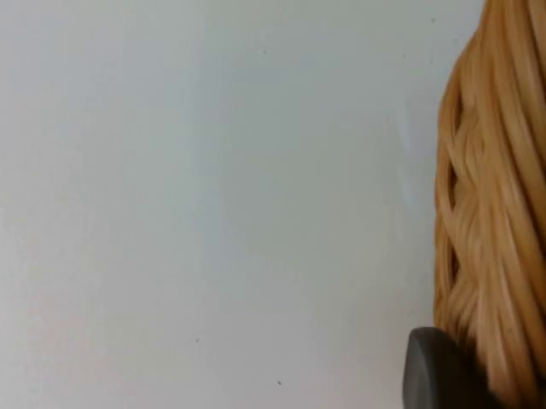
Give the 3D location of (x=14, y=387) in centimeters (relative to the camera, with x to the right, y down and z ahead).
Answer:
(-7.8, 5.2, 15.7)

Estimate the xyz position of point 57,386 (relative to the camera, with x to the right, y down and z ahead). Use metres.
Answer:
(-0.066, 0.052, 0.159)

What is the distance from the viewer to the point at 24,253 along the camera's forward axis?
0.157 metres

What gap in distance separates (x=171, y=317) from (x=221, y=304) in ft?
0.051

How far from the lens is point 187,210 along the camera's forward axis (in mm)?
163

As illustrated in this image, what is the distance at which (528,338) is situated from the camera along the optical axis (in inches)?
3.56

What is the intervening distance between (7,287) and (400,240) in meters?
0.122

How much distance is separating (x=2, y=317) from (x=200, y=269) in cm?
5.9

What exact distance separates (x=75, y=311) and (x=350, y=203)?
0.299 feet

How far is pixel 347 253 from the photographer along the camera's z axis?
0.554 ft

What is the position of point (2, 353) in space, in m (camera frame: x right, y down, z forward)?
(-0.081, 0.041, 0.157)

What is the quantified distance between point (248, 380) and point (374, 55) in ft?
0.364

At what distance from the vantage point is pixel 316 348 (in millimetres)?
168

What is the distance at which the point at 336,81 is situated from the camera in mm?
168

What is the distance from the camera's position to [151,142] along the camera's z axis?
161 millimetres

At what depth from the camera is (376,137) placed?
169 millimetres

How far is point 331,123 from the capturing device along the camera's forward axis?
0.550ft

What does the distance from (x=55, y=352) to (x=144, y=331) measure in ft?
0.087
